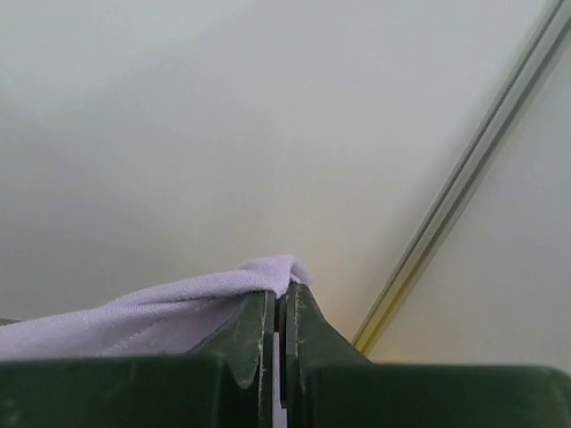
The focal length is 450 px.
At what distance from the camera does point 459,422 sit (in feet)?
0.100

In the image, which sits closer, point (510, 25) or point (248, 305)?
point (248, 305)

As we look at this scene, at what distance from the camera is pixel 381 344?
77.9 cm

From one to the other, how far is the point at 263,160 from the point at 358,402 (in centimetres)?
58.5

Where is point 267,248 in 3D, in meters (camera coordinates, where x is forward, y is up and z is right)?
(0.701, -0.054, -0.028)

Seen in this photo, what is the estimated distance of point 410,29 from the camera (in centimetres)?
51.7

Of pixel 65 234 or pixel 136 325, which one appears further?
pixel 65 234

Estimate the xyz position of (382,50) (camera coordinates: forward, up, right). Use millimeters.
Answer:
(530, 189, 112)

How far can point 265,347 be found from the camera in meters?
0.087

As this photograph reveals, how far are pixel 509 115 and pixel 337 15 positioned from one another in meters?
0.244

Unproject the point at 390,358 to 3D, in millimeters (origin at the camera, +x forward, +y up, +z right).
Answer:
(738, -240, 175)

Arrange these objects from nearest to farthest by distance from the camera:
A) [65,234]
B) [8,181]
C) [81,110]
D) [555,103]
[555,103] < [81,110] < [8,181] < [65,234]

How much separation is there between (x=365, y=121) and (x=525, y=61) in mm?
196

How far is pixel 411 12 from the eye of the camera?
0.507 m

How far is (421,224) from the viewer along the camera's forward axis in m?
0.680

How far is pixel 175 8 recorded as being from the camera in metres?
0.497

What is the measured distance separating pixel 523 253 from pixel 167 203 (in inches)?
18.15

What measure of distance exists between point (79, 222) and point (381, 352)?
53.2 centimetres

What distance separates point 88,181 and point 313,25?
1.167 feet

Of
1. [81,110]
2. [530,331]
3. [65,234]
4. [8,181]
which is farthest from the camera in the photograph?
[65,234]

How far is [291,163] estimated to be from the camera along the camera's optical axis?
612 mm

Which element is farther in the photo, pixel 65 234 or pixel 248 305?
pixel 65 234

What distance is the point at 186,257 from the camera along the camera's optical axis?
70.5 cm
